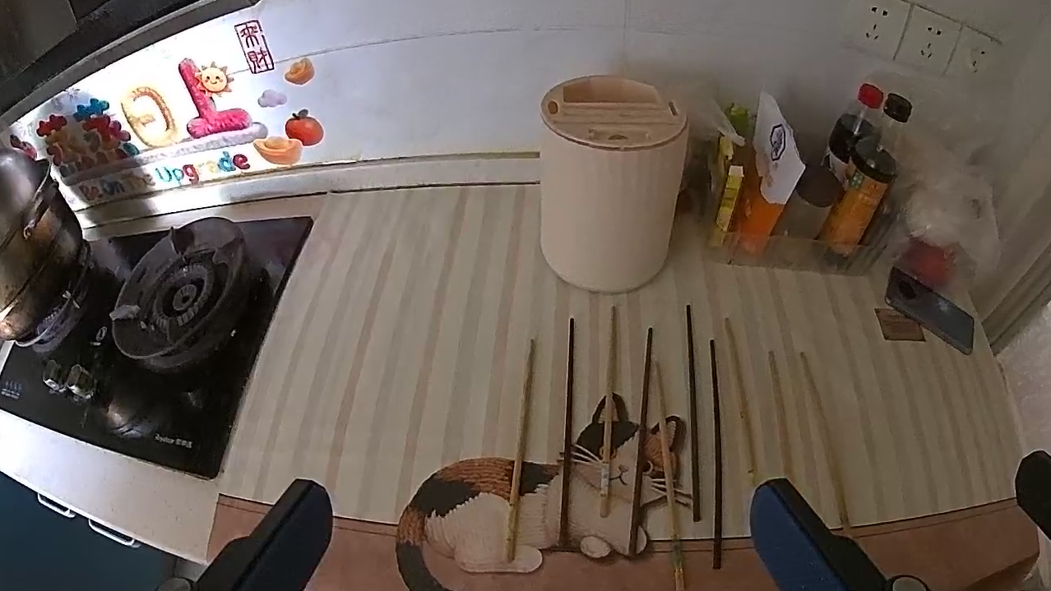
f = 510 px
(1) In this wrist photo, which way must the gas stove located at (174,303) be shifted sideways to sit at the horizontal centre?
Solution: right
(2) Horizontal direction for moving the gas stove located at (174,303) to the cream cylindrical utensil holder located at (611,184)? (left/right)
Solution: right
(3) The gas stove located at (174,303) is the goal: which vertical direction on screen gets the cream cylindrical utensil holder located at (611,184) there?
Solution: down
